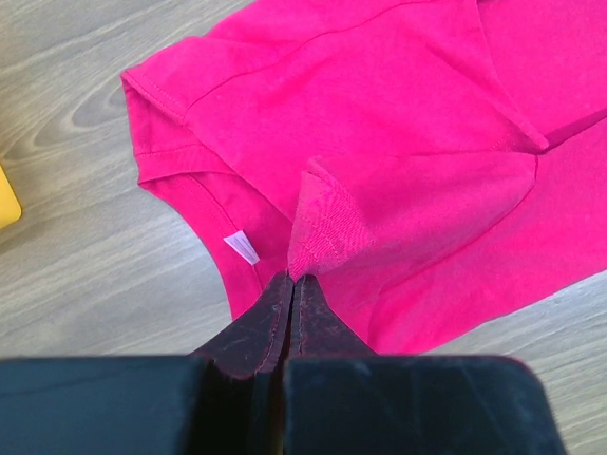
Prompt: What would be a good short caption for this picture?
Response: Gripper handling a bright pink garment

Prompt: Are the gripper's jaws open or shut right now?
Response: The gripper is closed, with its fingertips together at the fabric.

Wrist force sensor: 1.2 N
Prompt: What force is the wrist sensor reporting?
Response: 1.2 N

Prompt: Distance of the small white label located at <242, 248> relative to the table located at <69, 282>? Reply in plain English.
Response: approx 15.1 cm

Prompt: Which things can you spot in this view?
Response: A pink garment with a small white tag, a wood-grain surface, dark gripper fingers and part of something yellow at the left edge.

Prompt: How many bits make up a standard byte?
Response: Eight bits

